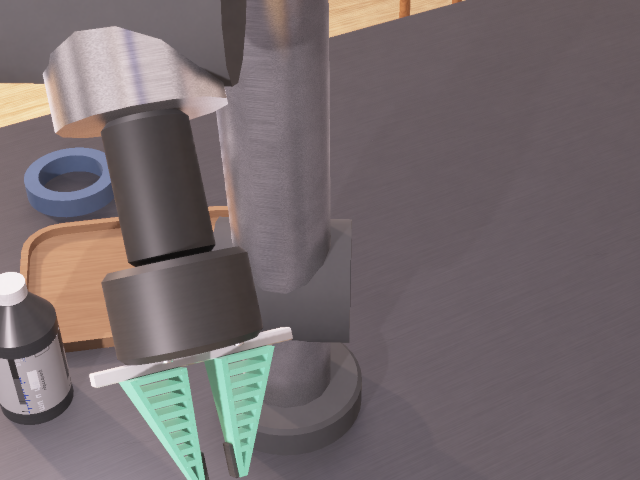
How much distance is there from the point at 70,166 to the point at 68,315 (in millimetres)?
266

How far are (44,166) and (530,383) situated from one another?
0.633 metres

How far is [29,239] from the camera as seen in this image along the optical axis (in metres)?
1.154

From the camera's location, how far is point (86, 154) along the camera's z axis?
1.265m

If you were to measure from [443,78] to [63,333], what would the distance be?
670 mm

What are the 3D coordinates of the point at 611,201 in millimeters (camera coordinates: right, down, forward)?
(345, -46, 1224)

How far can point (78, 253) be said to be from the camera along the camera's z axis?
3.775ft

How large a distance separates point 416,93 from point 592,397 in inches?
22.50

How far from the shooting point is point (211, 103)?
48.0cm

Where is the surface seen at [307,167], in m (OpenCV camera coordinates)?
(-0.009, -0.052, 0.735)

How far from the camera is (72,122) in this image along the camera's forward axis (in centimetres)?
45.1

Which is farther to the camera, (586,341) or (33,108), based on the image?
(33,108)

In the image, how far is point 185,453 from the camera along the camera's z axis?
46.7cm

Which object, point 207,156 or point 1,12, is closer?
point 1,12

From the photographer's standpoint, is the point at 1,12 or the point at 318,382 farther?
the point at 318,382

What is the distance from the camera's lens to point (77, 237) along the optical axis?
3.847 feet

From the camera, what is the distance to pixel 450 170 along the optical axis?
1.275 m
